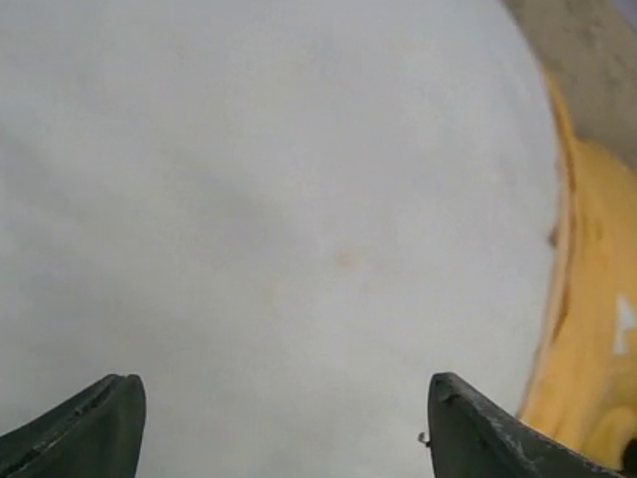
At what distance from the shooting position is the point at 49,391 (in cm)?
23.8

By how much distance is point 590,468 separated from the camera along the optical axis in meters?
0.089

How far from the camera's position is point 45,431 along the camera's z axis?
0.102m

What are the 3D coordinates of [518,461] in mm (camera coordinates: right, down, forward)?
(28, 31, 89)

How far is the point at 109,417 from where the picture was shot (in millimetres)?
119

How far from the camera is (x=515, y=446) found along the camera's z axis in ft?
0.315

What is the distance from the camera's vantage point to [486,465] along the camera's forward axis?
97 mm

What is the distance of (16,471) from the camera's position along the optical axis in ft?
0.280

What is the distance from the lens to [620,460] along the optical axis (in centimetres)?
36.8

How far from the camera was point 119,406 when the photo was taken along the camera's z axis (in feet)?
0.414
